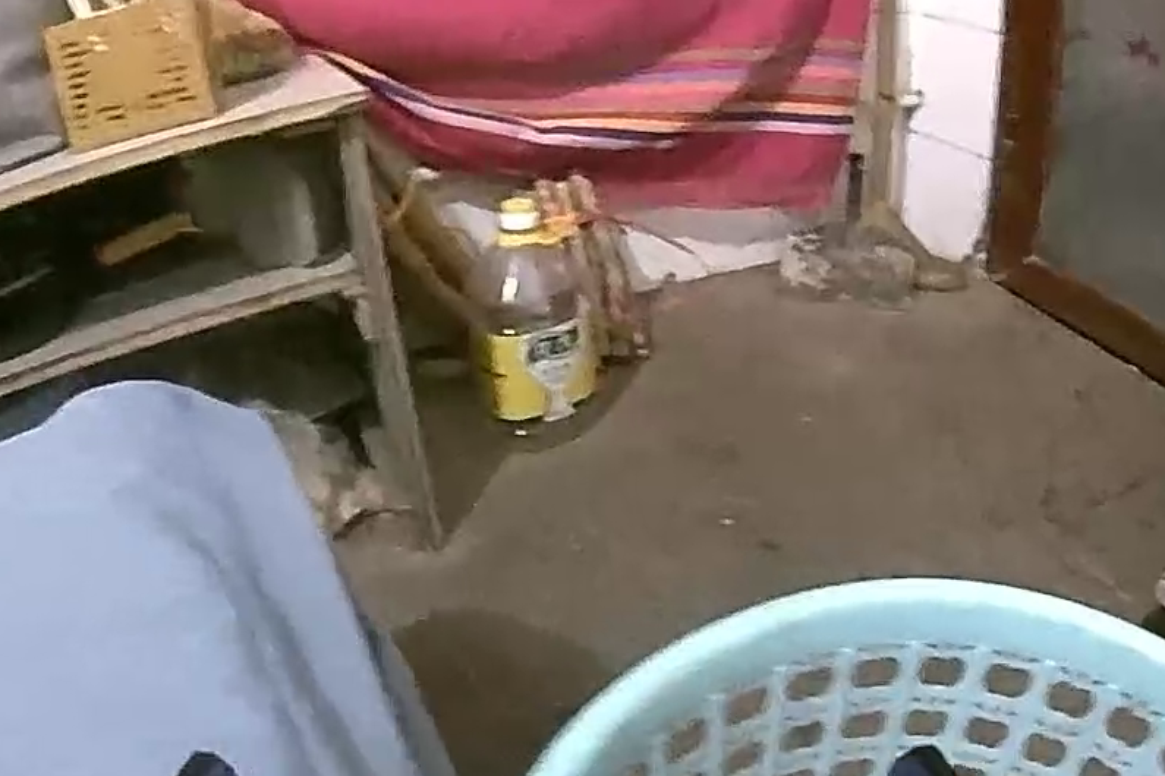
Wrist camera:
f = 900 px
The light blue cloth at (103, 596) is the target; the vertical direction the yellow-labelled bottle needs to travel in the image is down.
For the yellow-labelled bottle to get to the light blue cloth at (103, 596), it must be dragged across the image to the left.
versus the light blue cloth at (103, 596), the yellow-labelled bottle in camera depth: farther
